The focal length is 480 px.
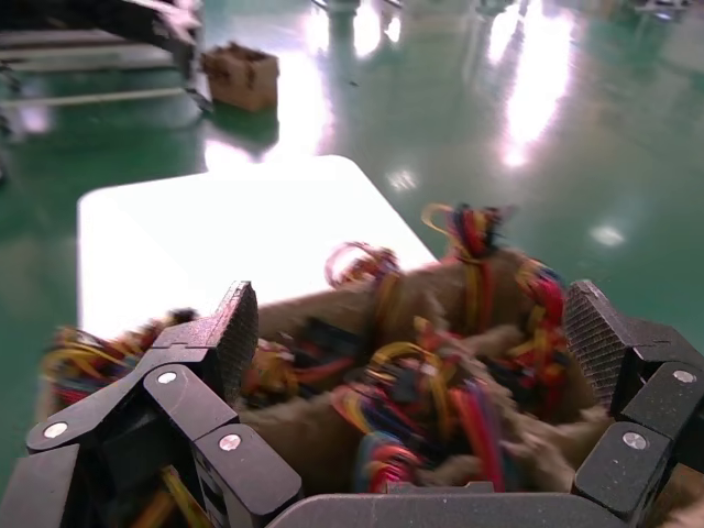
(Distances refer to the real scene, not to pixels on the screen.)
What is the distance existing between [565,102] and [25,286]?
346.3cm

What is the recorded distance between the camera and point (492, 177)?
2.532 m

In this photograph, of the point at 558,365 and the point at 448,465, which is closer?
the point at 448,465

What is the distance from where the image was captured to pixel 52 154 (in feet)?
7.978

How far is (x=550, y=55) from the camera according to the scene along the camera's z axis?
4325 mm

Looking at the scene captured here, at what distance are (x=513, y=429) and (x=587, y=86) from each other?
4.173m

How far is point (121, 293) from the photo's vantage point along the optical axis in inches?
29.33

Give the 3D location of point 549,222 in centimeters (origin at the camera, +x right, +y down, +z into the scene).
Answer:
(93.9, -19.6, 223.3)

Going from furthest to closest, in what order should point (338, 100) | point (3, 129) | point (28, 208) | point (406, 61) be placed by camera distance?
point (406, 61) → point (338, 100) → point (3, 129) → point (28, 208)

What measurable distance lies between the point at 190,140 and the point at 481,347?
100.33 inches

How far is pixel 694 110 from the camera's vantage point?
11.493ft

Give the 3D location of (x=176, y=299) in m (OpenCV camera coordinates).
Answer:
(-0.264, 0.054, 0.738)

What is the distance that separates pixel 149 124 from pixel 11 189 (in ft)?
2.674

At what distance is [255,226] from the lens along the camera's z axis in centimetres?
89.5

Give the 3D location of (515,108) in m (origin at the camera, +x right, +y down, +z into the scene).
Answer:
(1.140, -1.085, 3.293)

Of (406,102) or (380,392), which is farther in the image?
(406,102)

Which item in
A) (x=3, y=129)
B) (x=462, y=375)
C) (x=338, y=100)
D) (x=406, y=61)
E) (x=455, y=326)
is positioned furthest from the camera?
(x=406, y=61)

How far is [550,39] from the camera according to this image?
187.17 inches

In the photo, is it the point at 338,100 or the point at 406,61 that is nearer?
the point at 338,100

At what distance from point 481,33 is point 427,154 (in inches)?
109.25

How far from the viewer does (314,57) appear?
12.450 ft

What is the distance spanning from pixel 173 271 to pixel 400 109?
263.2 cm

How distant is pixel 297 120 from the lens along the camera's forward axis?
9.570 ft
